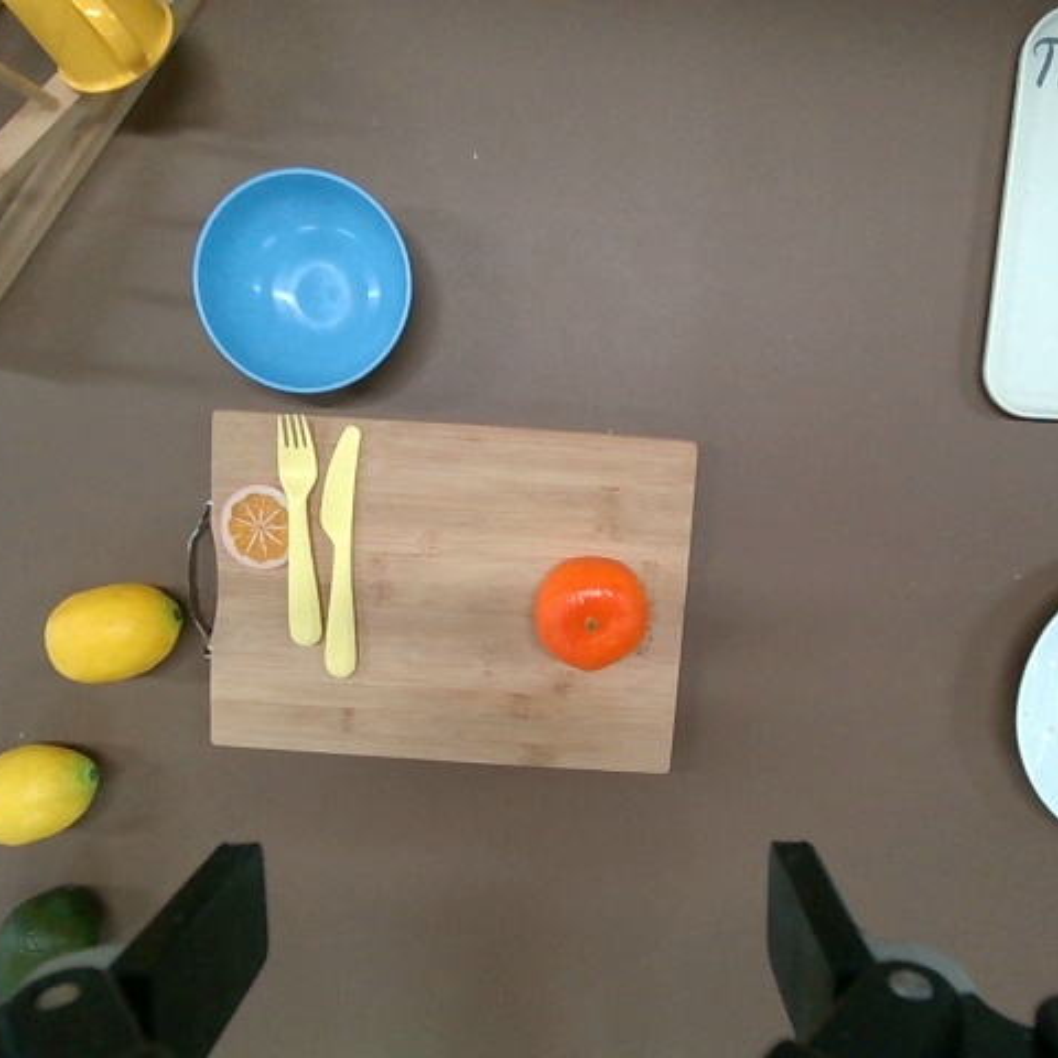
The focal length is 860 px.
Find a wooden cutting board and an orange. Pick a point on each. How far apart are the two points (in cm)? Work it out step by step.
Wooden cutting board: pixel (466, 508), depth ≈ 58.3 cm
Orange: pixel (594, 605), depth ≈ 53.5 cm
Offset in the image plane ≈ 10.6 cm
Depth offset = 58.3 − 53.5 = 4.8 cm
Straight-line distance = √(offset in the image plane² + depth offset²) = √(10.6² + 4.8²) = 11.6 cm
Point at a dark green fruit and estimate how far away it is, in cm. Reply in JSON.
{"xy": [54, 924], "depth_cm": 58.1}
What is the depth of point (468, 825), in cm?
62.5
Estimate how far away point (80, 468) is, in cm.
58.5
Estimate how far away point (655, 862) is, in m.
0.631
